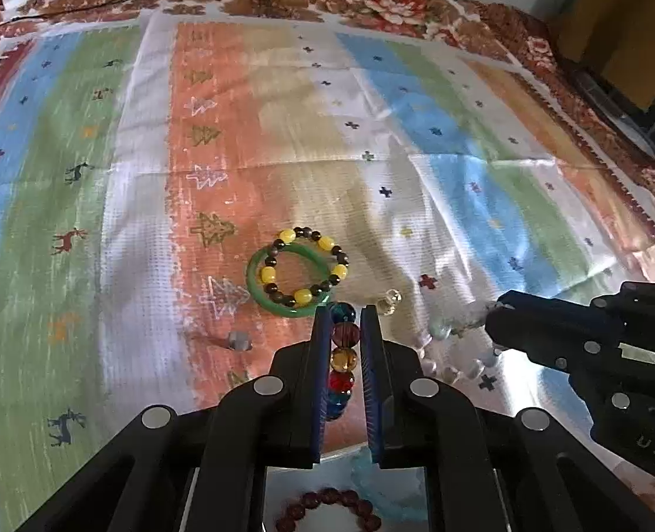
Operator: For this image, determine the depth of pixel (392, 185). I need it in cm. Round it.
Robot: Close to 41 cm.
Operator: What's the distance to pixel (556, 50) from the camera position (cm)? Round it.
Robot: It's roughly 87 cm from the lens.
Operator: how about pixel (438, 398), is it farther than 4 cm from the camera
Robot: Yes
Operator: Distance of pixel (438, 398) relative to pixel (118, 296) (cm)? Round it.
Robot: 26 cm
